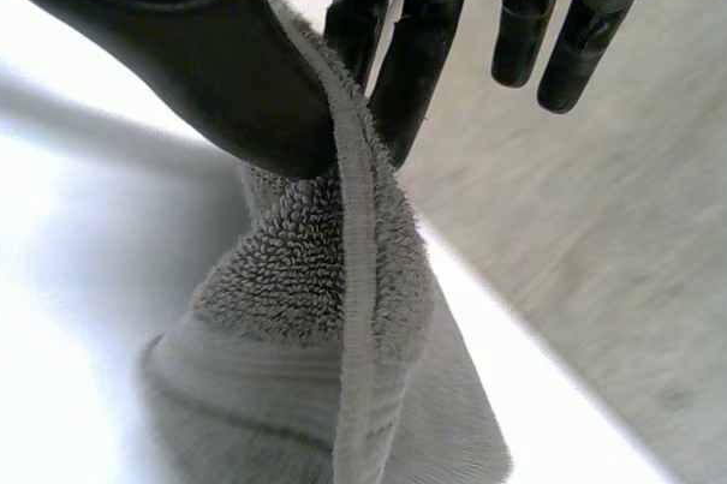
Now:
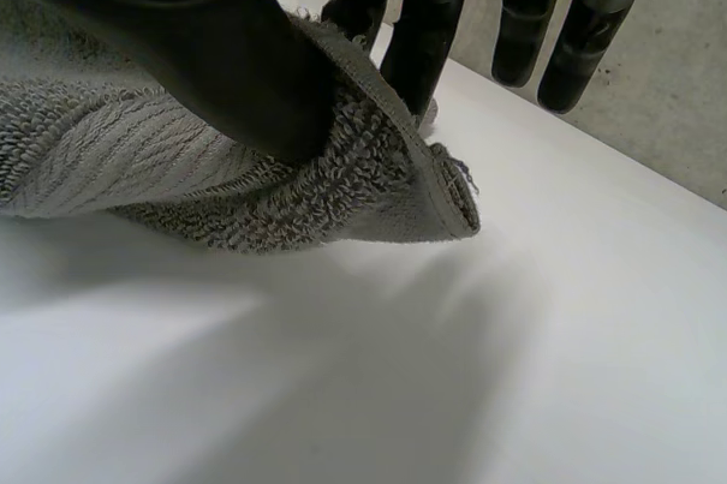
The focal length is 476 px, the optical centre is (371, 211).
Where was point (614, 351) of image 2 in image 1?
out of view
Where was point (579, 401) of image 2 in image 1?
out of view
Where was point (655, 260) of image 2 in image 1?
out of view
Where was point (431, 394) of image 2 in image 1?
out of view
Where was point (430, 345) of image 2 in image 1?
out of view
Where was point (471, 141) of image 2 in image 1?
[517, 445]
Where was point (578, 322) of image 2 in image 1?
out of view
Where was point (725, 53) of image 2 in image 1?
out of view
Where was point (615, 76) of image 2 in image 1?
[691, 402]
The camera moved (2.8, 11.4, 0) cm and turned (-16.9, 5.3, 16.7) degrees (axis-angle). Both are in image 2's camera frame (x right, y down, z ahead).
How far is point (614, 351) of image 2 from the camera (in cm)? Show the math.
Match in image 1: out of view, so can't triangulate
Depth ≈ 32.9 cm
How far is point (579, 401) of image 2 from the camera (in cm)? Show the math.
Match in image 1: out of view, so can't triangulate
Depth ≈ 28.8 cm
